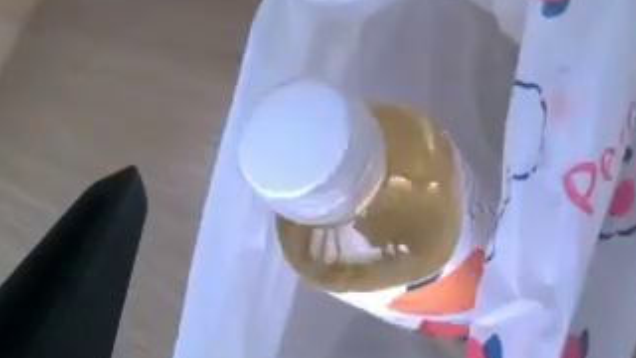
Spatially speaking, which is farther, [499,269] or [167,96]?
[167,96]

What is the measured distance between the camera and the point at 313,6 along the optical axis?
283 millimetres

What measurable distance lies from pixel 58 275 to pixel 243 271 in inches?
6.84

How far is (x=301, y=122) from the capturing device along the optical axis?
171mm

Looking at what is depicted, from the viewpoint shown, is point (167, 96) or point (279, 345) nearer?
point (279, 345)

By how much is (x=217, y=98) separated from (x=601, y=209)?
11.99 inches

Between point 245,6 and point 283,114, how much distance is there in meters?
0.32

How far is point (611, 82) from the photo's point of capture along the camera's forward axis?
7.88 inches

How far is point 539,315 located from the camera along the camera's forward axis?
0.19m

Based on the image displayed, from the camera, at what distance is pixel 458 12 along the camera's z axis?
0.34 metres

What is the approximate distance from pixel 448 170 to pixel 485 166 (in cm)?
13.2

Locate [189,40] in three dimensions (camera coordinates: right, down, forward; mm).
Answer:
(-93, -101, 491)

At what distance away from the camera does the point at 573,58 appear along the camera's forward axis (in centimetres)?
19.6

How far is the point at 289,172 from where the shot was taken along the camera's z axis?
0.561 feet

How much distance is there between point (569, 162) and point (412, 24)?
0.525 ft

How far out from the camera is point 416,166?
0.19 metres

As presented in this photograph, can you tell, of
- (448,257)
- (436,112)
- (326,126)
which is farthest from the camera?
(436,112)

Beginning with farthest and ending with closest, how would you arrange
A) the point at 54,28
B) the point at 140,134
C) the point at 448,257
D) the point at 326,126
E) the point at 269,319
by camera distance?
the point at 54,28 → the point at 140,134 → the point at 269,319 → the point at 448,257 → the point at 326,126

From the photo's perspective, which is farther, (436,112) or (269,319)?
(436,112)

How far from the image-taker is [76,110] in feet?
1.70

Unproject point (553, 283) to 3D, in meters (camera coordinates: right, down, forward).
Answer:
(0.071, 0.032, 0.192)

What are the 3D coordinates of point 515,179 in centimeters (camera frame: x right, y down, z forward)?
(6.1, 0.0, 19.6)

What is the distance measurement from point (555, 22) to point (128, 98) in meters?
0.37
